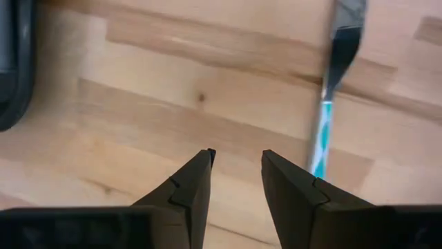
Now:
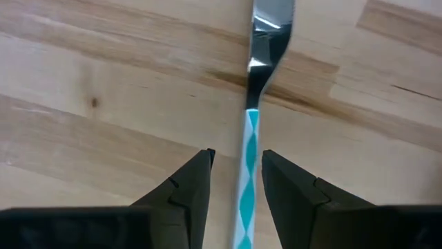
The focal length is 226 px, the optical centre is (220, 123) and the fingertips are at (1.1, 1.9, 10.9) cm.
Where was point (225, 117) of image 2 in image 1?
[304, 108]
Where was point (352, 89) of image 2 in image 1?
[408, 86]
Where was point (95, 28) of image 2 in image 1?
[210, 43]
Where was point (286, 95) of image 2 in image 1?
[354, 91]
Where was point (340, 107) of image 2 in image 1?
[398, 100]
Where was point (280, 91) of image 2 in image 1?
[349, 88]
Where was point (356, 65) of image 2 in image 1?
[413, 67]
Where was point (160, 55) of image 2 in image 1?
[256, 62]
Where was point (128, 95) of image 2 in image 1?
[229, 92]
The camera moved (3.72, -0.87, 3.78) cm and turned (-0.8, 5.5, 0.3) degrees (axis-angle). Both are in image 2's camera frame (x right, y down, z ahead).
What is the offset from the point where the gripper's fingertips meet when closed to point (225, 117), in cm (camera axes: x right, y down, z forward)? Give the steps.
Match in image 1: (304, 108)
Lens distortion: small
Without the rotation = (304, 108) rotated by (0.8, -5.5, -0.3) degrees = (280, 105)
Parallax in x = 280 - 225 = 55 px
Pixels from centre = 280 - 220 = 60 px
Depth = (focal length × move right - pixels from centre × move ahead) / parallax = (226 × 3.72 - 60 × 3.78) / 55 = (840.72 - 226.8) / 55 = 613.92 / 55 = 11.2 cm
Right of the camera = (x - centre x) × depth / focal length = (225 - 220) × 11.2 / 226 = 0.2 cm
Down from the camera = (y - centre y) × depth / focal length = (117 - 123) × 11.2 / 226 = -0.3 cm
From the fingertips = (right, down, depth) - fingertips = (0.2, -0.3, 11.2) - (1.1, 1.9, 10.9) = (-0.9, -2.2, 0.3) cm
Would the fingertips close on that exact spot? no
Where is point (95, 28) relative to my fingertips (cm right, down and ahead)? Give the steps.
Match in image 1: (210, 43)
Lens distortion: small
Without the rotation = (210, 43) rotated by (0.8, -5.5, -0.3) degrees = (188, 39)
Parallax in x = 188 - 95 = 93 px
Pixels from centre = 188 - 220 = -32 px
Depth = (focal length × move right - pixels from centre × move ahead) / parallax = (226 × 3.72 - (-32) × 3.78) / 93 = (840.72 - (-120.96)) / 93 = 961.68 / 93 = 10.3 cm
Right of the camera = (x - centre x) × depth / focal length = (95 - 220) × 10.3 / 226 = -5.7 cm
Down from the camera = (y - centre y) × depth / focal length = (28 - 123) × 10.3 / 226 = -4.3 cm
From the fingertips = (right, down, depth) - fingertips = (-5.7, -4.3, 10.3) - (1.1, 1.9, 10.9) = (-6.8, -6.2, -0.6) cm
Would the fingertips close on that exact spot? no
